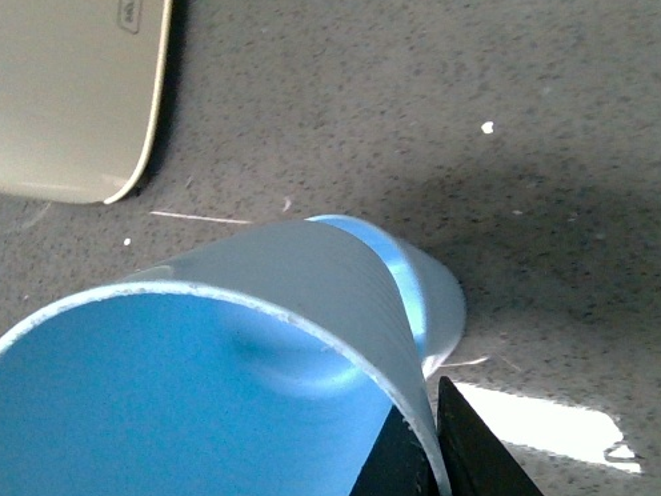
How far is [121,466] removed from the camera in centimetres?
11.6

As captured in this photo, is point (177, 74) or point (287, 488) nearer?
point (287, 488)

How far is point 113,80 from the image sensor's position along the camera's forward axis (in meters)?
0.307

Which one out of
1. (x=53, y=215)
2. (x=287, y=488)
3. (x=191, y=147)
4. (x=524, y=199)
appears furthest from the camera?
(x=53, y=215)

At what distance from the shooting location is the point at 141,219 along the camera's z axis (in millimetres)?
353

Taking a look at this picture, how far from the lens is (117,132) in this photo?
31.5 cm

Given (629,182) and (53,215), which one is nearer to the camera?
(629,182)

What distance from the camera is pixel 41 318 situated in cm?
7.9

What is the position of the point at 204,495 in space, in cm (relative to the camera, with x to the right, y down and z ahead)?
(-3.0, 5.9, 12.7)

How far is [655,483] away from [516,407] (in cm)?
6.1

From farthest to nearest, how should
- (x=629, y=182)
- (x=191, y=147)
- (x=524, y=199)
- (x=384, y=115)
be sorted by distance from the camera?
(x=191, y=147)
(x=384, y=115)
(x=524, y=199)
(x=629, y=182)

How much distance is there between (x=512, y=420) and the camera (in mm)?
230

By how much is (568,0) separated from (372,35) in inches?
3.76

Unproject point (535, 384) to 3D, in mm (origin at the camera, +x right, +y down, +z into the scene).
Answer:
(90, 60, 226)

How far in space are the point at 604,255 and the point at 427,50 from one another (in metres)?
0.129

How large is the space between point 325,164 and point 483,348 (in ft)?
0.414

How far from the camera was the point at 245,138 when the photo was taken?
315 mm

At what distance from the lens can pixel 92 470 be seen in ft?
0.357

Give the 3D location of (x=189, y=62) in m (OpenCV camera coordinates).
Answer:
(-0.086, -0.115, 0.339)

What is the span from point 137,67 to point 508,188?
22.2 cm

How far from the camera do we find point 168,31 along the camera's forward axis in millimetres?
333

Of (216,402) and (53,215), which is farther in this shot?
(53,215)

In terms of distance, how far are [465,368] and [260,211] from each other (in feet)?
0.473
